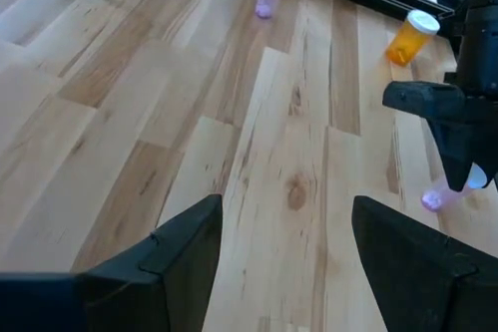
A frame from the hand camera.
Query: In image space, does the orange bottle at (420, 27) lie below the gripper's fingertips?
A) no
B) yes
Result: A
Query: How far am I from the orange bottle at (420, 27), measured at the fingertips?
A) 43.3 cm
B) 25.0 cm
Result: A
